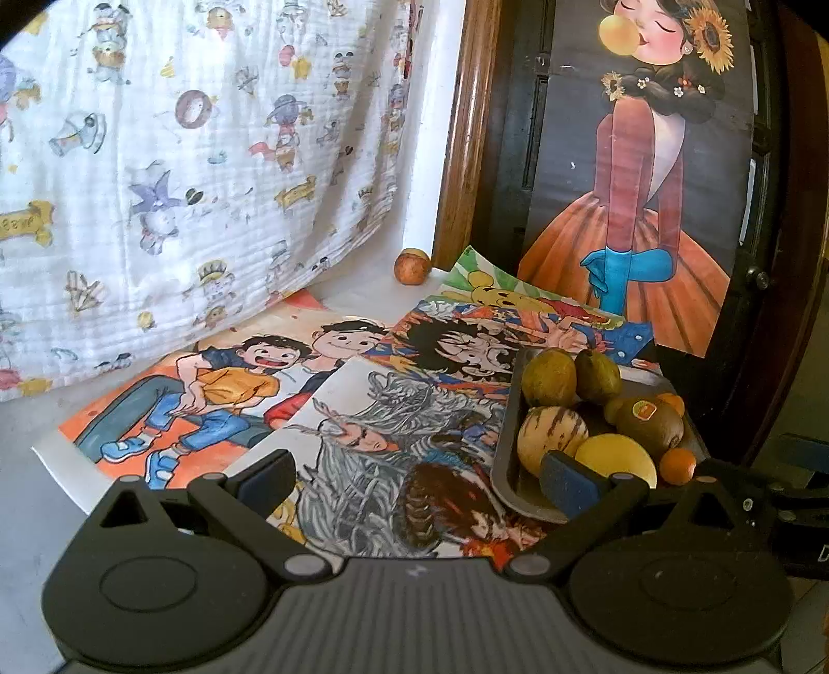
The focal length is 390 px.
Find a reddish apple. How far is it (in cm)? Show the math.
Position in the image: (413, 266)
Edges: (395, 263), (431, 271)
Size in pixels = √((431 − 395)² + (271 − 263)²) = 37 px
True size ≈ 6.9 cm
Distance from the camera = focal length × true size / size in pixels = 390 × 6.9 / 37 = 72.7 cm
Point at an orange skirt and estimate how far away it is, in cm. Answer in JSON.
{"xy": [664, 304], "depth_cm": 86.3}
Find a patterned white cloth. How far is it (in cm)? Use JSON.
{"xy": [181, 155], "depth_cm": 23.2}
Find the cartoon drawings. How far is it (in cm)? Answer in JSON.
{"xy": [217, 393], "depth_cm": 29.5}
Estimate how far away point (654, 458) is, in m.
0.28
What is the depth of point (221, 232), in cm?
30.4
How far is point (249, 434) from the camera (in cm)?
25.5
